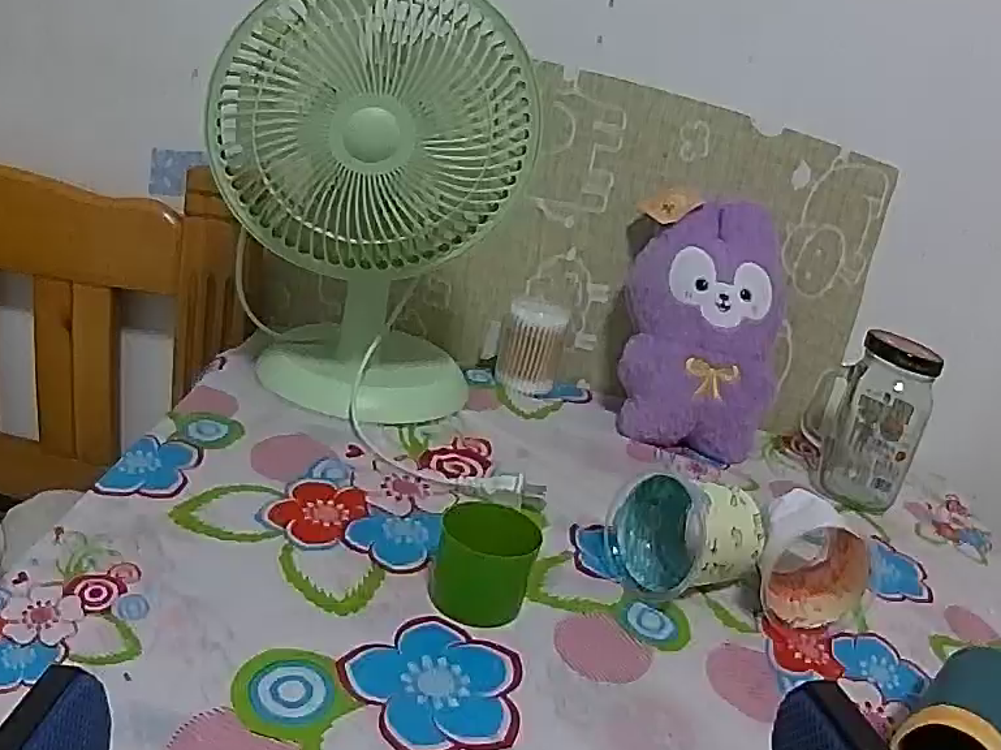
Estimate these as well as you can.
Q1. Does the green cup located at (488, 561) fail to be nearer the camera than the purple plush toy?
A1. No

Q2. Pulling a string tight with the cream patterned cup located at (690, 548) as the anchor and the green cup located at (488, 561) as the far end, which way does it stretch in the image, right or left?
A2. Left

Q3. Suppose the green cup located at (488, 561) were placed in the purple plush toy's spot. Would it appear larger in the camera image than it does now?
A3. No

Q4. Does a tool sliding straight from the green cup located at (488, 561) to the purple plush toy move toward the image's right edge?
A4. Yes

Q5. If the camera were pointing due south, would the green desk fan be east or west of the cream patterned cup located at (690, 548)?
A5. East

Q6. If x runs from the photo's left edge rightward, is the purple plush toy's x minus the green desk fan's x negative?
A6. No

